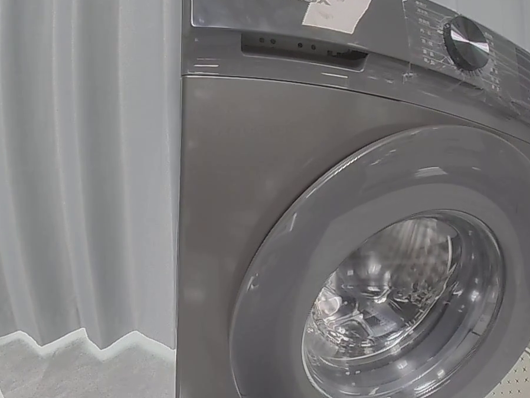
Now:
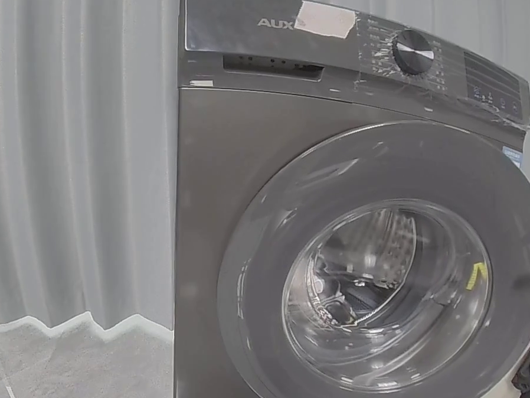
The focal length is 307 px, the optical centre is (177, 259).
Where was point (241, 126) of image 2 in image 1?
[262, 126]
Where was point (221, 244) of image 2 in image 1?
[235, 273]
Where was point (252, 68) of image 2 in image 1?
[277, 52]
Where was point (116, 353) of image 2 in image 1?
[113, 373]
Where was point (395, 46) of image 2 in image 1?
[448, 35]
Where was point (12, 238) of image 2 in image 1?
[2, 248]
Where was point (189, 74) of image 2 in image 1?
[196, 57]
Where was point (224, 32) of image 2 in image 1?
[242, 4]
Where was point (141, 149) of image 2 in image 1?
[140, 152]
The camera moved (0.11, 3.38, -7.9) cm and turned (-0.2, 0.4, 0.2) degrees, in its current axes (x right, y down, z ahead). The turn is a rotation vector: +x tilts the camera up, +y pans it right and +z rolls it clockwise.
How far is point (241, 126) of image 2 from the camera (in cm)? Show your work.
In image 1: (262, 126)
Lens distortion: too large to triangulate
Estimated depth ≈ 34.3 cm
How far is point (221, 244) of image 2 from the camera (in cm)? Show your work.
In image 1: (235, 273)
Lens distortion: small
Without the rotation = (235, 273) rotated by (0.2, -0.4, -0.2) degrees = (233, 272)
Parallax in y = 272 − 244 = 28 px
Pixels from centre = 272 − 259 = 13 px
Depth = (focal length × move down − pixels from centre × move ahead) ÷ parallax = (307 × 3.38 − 13 × (-7.9)) ÷ 28 = (1037.66 − (-102.7)) ÷ 28 = 1140.36 ÷ 28 = 40.7 cm
